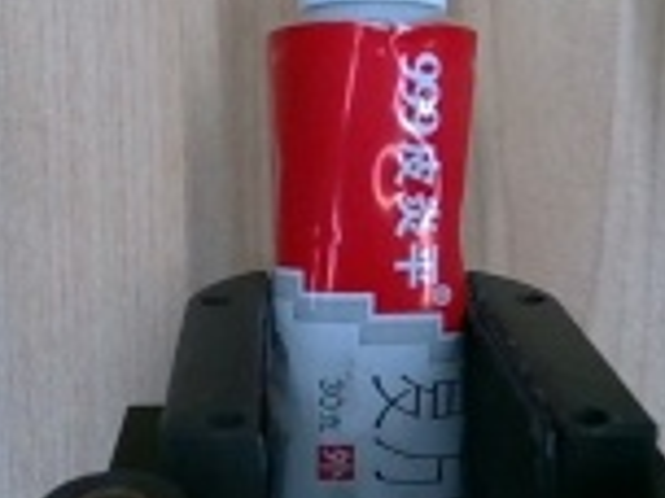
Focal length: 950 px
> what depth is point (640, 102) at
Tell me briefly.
The distance from the camera to point (640, 102) is 11.6 centimeters.
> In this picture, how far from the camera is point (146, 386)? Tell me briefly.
The depth of point (146, 386) is 11.3 centimeters.
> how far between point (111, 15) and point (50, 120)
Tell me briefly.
The actual distance between point (111, 15) and point (50, 120) is close to 1.4 centimeters.
